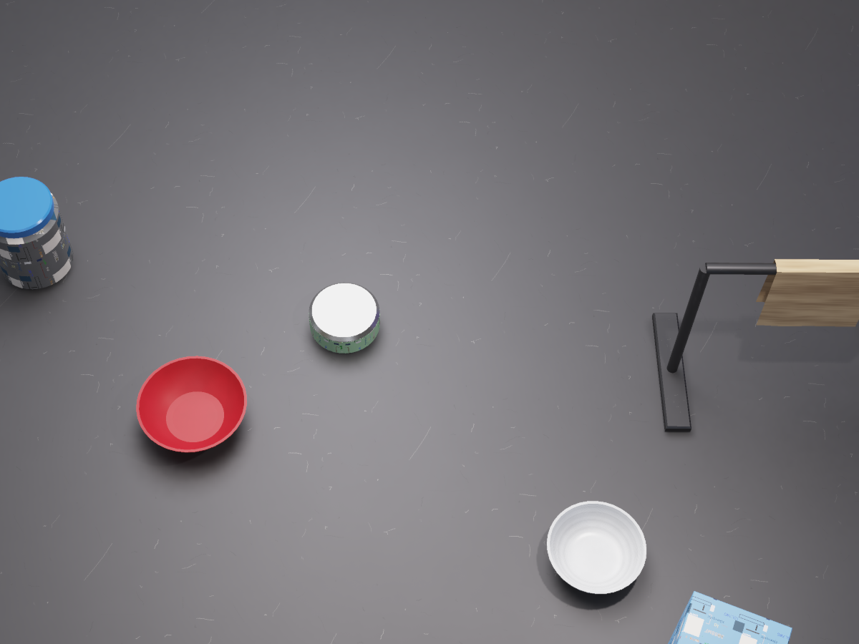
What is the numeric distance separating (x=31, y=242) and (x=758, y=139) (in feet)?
3.12

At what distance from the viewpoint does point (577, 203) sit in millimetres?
1795

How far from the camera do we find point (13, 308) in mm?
1687

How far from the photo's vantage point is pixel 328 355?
5.454 feet

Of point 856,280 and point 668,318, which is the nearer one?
point 856,280

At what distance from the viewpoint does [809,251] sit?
1763 mm

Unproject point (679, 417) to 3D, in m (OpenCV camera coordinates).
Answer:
(0.292, 0.111, 1.614)

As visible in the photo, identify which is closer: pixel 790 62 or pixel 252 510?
pixel 252 510

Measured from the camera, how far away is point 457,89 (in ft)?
6.22

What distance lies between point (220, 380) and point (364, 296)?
0.653 ft

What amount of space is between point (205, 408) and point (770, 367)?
2.216 feet

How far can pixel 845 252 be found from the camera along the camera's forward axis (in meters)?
1.76

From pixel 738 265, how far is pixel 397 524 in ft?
1.54

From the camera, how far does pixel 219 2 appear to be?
1.97 metres

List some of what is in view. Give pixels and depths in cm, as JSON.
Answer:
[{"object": "jar", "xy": [32, 235], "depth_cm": 161.9}, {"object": "can", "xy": [344, 318], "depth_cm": 165.0}]

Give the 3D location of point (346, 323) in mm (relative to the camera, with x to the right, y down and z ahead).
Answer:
(-99, 2, 1646)

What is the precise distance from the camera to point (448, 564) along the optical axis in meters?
1.52

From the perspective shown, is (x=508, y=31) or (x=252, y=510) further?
(x=508, y=31)
